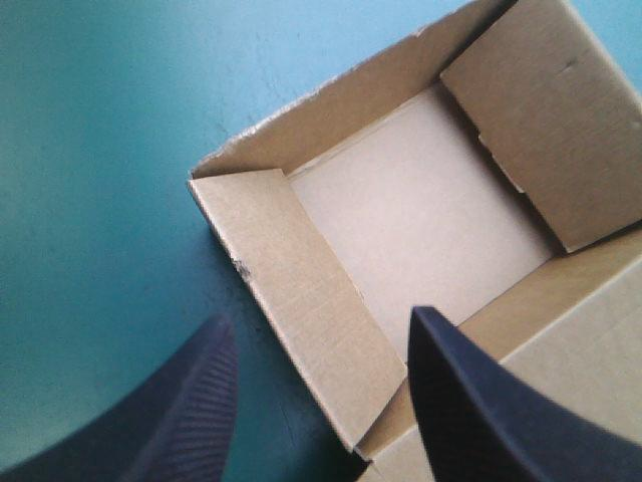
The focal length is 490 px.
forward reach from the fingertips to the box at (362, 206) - 296 mm
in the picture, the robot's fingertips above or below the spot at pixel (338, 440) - Above
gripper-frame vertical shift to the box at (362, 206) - 69 mm down
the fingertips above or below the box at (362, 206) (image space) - Below
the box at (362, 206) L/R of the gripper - Right
